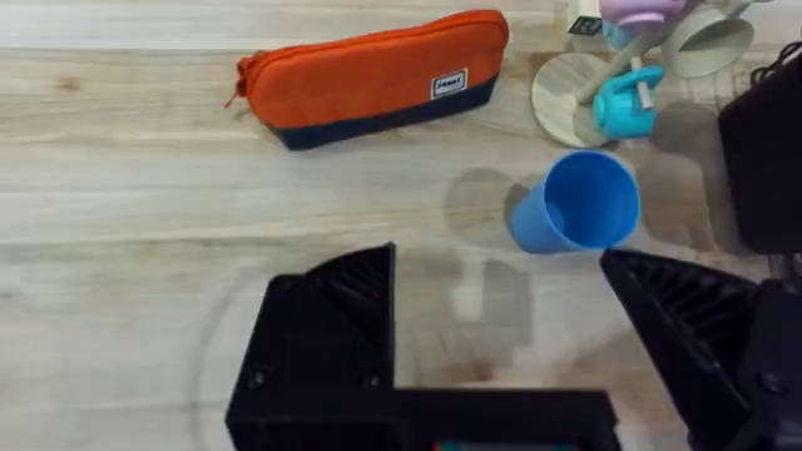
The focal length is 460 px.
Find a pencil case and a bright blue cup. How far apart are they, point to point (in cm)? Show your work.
Pencil case: pixel (377, 75), depth ≈ 36.9 cm
Bright blue cup: pixel (575, 203), depth ≈ 40.8 cm
Gap across the image ≈ 20.2 cm
Depth gap = 40.8 - 36.9 = 3.9 cm
Straight-line distance = sqrt(gap across the image^2 + depth gap^2) = sqrt(20.2^2 + 3.9^2) = 20.6 cm
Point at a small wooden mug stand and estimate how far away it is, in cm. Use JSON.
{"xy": [570, 100], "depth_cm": 45.8}
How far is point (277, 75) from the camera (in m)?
0.35
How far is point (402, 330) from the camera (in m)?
0.41
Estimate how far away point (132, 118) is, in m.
0.43
